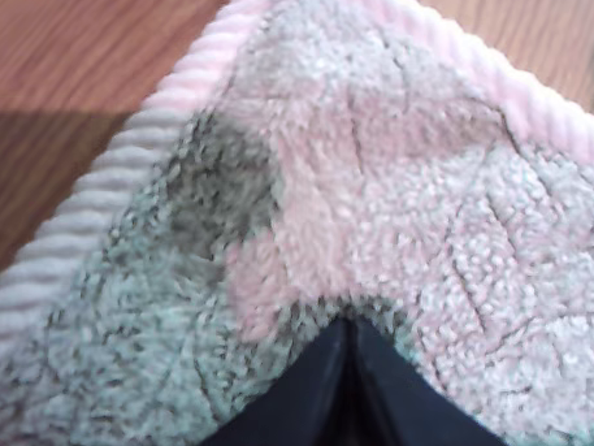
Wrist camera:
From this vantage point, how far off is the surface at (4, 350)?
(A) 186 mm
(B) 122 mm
B
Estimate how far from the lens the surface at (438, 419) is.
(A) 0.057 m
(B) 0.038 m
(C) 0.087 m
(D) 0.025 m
C
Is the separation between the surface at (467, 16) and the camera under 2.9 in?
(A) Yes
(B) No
B
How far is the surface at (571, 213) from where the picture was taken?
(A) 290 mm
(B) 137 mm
B
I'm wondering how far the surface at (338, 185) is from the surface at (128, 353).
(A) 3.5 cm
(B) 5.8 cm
B
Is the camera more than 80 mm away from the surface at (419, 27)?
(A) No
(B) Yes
B
